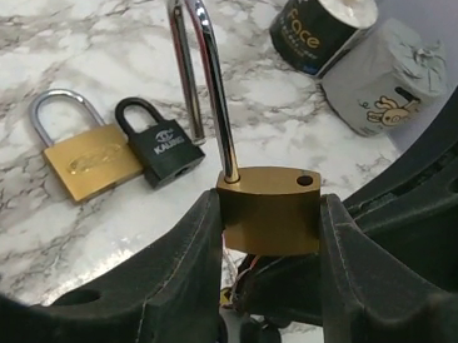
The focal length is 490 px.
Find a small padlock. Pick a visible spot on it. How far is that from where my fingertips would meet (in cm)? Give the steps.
Where the fingertips would meet: pixel (272, 206), depth: about 14.9 cm
Small padlock: pixel (94, 160), depth: about 40.5 cm
Ahead = object depth - fingertip depth = 40.5 - 14.9 = 25.6 cm
Right of the fingertips: about -15.9 cm
Down from the fingertips: about -0.6 cm
Straight-line distance = sqrt(ahead^2 + right^2 + down^2) = sqrt(25.6^2 + (-15.9)^2 + (-0.6)^2) = 30.1 cm
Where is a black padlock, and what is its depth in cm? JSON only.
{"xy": [167, 152], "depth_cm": 43.8}
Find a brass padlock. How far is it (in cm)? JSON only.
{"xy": [269, 202], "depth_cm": 13.7}
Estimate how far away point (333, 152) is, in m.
0.602
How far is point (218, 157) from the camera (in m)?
0.500
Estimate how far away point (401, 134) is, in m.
0.719
